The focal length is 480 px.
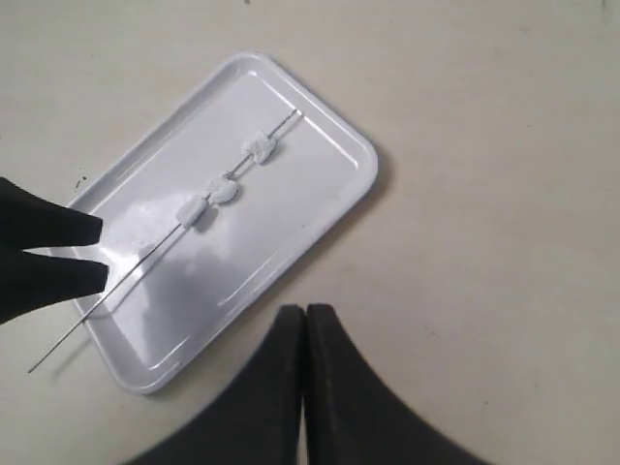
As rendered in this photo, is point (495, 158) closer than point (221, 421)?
No

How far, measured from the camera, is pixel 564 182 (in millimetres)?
314

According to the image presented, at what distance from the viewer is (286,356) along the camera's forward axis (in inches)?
3.53

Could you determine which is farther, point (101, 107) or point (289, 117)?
point (101, 107)

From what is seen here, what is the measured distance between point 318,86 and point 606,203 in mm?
230

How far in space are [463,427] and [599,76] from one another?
0.25 meters

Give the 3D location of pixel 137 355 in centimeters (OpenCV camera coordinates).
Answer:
(-13.0, 10.8, 36.5)

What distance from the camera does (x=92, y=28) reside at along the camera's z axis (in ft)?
1.75

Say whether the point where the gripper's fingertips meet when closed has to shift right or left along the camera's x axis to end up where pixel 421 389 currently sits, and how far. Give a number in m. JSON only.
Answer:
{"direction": "right", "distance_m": 0.071}

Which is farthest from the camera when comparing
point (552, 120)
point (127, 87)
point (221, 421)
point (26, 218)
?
point (127, 87)

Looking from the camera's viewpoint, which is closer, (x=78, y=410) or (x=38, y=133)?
(x=78, y=410)

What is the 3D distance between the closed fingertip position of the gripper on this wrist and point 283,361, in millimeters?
33

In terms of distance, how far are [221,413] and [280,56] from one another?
0.40 meters

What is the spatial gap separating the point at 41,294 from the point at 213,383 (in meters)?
0.14

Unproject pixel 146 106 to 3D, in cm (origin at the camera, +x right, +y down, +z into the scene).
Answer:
(-15.5, -10.2, 46.0)

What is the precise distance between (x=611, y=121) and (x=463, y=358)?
185mm

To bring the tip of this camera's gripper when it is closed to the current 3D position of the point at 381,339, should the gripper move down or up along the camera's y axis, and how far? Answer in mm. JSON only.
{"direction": "down", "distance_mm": 52}

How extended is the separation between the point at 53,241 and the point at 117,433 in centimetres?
15.9

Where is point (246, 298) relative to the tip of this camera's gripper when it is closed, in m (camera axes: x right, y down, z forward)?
(-0.044, 0.030, 0.223)

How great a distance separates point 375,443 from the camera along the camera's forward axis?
0.06 m

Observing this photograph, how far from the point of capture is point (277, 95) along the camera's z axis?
411mm

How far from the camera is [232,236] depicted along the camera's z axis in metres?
0.37

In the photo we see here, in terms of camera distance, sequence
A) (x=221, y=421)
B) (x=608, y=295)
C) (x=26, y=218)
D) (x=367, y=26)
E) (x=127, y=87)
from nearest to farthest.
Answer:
(x=221, y=421)
(x=26, y=218)
(x=608, y=295)
(x=367, y=26)
(x=127, y=87)

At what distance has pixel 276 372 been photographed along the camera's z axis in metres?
0.08

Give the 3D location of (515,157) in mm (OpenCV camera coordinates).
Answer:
(143, -38, 330)

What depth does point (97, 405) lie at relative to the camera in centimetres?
36.2

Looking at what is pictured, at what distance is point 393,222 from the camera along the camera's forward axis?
0.34 metres
